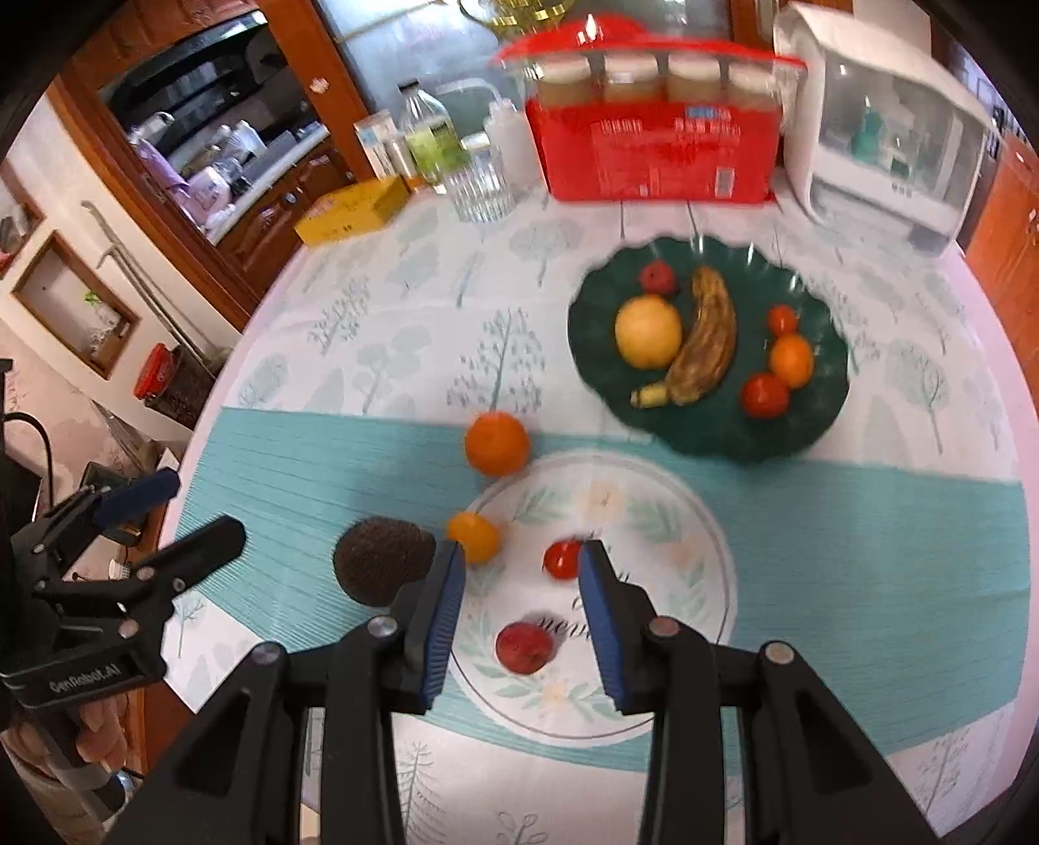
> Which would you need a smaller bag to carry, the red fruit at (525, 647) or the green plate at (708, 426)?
The red fruit.
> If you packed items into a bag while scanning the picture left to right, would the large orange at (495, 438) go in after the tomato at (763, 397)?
No.
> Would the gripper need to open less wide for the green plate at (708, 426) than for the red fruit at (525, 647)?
No.
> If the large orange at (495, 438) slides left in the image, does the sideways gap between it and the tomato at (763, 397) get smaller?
No.
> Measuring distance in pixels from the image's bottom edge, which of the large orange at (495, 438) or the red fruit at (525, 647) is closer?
The red fruit.
